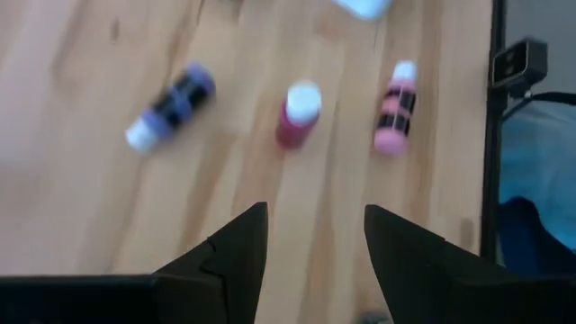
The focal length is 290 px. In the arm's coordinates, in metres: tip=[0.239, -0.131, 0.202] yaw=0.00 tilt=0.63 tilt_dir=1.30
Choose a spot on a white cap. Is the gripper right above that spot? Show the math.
White cap: at (304, 97)
Spot straight below the gripper: (264, 231)
Offset right in the image ~ 0.018 m
Offset up in the image ~ 0.098 m
Image right, in the arm's axes = (cos(yaw), sin(yaw)) = (cos(0.00), sin(0.00)) = (1.000, 0.000)
Image up, in the arm's axes = (-sin(yaw), cos(yaw)) = (0.000, 1.000)
Move = offset right * image right + offset up * image up = 0.018 * (1.000, 0.000) + 0.098 * (0.000, 1.000) = (0.018, 0.098) m
Goal = tip + move = (0.239, -0.131) + (0.018, 0.098) = (0.257, -0.033) m
Distance to move = sqrt(0.018**2 + 0.098**2) = 0.100 m
Lined up (within 0.02 m)? 0.100 >= 0.02, so no
